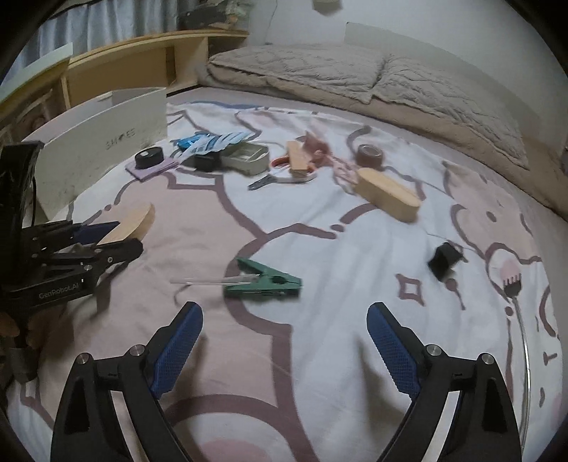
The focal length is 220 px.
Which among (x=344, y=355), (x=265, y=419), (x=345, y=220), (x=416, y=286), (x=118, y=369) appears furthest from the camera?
(x=345, y=220)

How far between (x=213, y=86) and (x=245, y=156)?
0.79 meters

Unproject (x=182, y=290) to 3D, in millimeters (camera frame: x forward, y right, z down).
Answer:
(146, -76, 33)

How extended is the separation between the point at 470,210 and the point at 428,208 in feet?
0.32

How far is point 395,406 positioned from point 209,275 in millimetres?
159

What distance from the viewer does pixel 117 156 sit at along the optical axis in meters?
0.28

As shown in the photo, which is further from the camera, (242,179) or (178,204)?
(242,179)

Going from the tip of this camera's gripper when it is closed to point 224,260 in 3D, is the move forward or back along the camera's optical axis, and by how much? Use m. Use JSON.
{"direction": "forward", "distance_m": 0.038}

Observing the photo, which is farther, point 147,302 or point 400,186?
point 400,186

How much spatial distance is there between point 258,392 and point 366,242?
0.15m

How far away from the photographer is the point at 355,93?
22.54 inches

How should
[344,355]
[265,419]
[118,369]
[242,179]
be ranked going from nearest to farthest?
[118,369] → [265,419] → [344,355] → [242,179]

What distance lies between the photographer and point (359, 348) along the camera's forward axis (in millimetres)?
124

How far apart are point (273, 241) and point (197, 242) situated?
0.07 meters

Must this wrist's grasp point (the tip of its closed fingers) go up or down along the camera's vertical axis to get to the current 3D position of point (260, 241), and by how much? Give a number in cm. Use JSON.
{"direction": "up", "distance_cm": 3.9}

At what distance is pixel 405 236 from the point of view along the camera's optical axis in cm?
19.9

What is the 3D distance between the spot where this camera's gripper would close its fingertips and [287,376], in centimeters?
4.4

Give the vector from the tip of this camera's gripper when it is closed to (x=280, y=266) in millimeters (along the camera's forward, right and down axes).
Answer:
(38, -5, -20)

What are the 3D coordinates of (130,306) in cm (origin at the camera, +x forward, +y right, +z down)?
(12.9, -11.6, 4.6)

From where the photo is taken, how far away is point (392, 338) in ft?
0.27

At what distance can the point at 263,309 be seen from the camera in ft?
0.46

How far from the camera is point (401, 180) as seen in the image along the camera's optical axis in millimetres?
268

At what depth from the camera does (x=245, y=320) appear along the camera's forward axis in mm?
134

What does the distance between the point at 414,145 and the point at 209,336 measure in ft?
1.32

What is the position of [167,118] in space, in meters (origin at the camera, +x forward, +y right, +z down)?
(0.419, -0.292, -0.310)

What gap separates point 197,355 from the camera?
11.5 centimetres

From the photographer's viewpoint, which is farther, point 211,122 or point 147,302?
point 211,122
